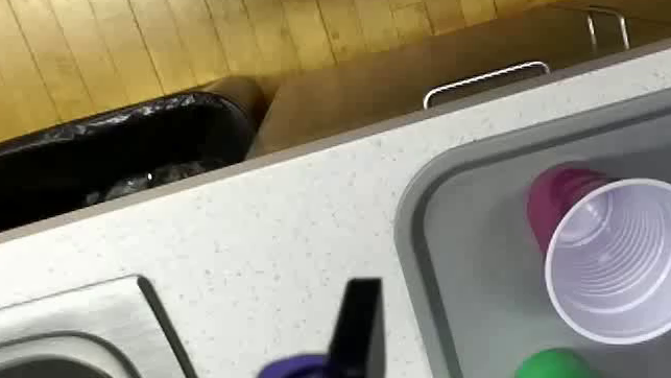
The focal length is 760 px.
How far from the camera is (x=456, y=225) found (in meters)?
0.500

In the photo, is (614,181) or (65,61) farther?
(65,61)

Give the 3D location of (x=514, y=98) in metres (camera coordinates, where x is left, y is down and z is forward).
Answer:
(-0.116, -0.058, 0.481)

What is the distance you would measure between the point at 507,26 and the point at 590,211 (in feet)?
2.234

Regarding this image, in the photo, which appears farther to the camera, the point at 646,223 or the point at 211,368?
the point at 211,368

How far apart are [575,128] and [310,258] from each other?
0.630ft

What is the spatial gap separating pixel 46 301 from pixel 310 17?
2.903ft

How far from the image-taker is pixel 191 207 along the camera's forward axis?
1.641 ft

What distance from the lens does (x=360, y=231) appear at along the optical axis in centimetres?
50.5

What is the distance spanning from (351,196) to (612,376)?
0.235 m

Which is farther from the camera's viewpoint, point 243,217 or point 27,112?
point 27,112

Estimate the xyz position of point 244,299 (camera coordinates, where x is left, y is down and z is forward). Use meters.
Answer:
(0.059, 0.073, 0.517)

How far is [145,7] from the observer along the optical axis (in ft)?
4.291

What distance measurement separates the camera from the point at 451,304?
1.690 ft

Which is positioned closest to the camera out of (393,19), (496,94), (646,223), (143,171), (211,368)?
(646,223)

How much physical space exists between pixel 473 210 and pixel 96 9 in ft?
3.227

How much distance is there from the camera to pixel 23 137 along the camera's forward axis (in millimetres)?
864

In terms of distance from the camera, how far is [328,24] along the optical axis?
4.309 feet

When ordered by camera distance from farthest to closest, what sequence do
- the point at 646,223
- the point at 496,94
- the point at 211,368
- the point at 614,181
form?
the point at 211,368 → the point at 496,94 → the point at 646,223 → the point at 614,181

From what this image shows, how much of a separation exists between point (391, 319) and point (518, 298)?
0.089 metres

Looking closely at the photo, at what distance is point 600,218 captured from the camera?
49.4 centimetres

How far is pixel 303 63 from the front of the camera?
4.364 feet

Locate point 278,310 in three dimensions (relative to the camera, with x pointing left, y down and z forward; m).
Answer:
(0.037, 0.082, 0.519)
